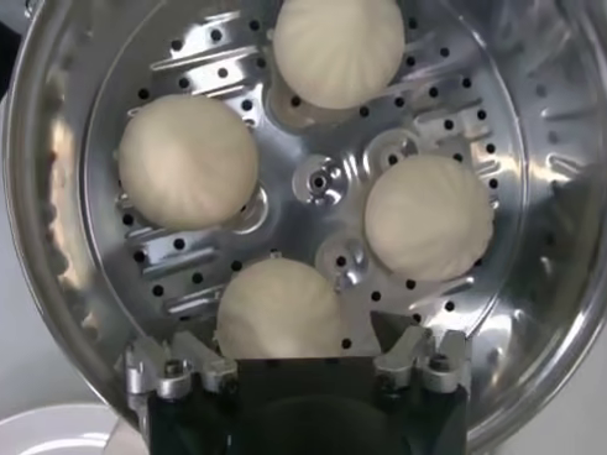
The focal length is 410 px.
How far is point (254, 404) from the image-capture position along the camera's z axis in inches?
5.65

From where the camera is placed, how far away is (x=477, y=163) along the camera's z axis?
26.6 centimetres

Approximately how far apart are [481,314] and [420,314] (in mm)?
37

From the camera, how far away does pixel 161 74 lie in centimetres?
24.3

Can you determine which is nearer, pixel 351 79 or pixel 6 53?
pixel 351 79

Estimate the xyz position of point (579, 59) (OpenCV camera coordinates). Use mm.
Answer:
(144, -88, 220)

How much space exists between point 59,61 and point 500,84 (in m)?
0.247

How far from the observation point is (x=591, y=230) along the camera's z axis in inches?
8.85

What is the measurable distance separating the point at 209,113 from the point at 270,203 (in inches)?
2.72

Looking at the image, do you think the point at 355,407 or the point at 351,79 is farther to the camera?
the point at 351,79

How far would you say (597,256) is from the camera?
21.8 cm

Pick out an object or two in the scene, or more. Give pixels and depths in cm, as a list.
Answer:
- steamer (58, 283): 17.9 cm

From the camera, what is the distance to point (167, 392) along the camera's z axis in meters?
0.142

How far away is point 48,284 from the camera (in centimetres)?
17.4

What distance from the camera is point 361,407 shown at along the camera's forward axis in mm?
140

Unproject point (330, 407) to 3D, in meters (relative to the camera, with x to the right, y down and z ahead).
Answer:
(0.009, 0.061, 0.137)

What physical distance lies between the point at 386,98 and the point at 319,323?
145 mm
